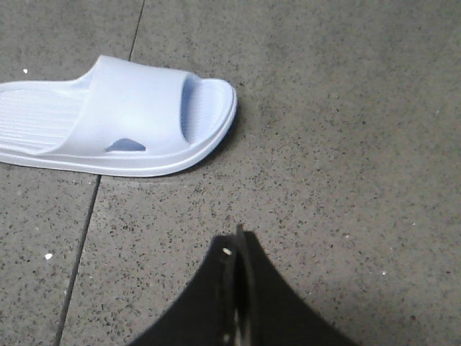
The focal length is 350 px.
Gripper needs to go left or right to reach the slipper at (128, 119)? Left.
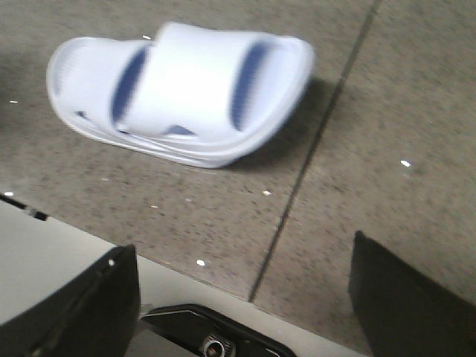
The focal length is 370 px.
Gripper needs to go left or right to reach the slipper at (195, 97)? Left.
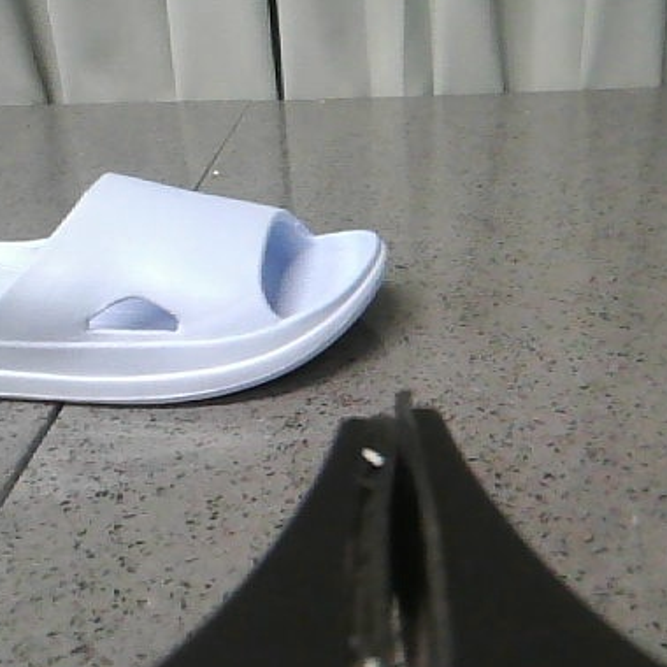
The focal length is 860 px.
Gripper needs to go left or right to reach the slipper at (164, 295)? Left.
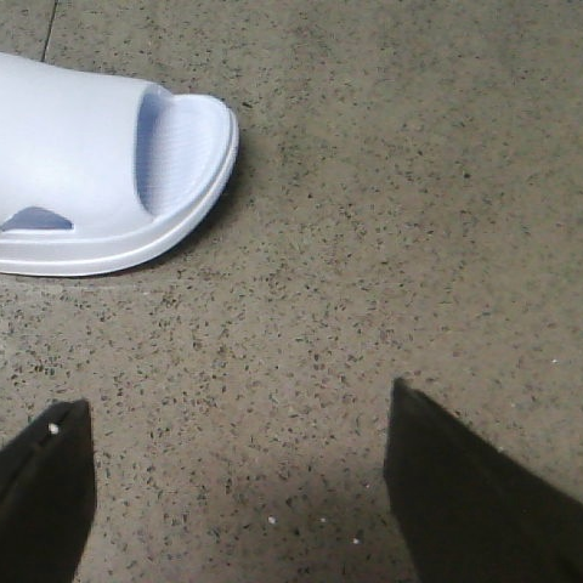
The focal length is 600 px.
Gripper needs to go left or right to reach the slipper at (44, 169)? Left.
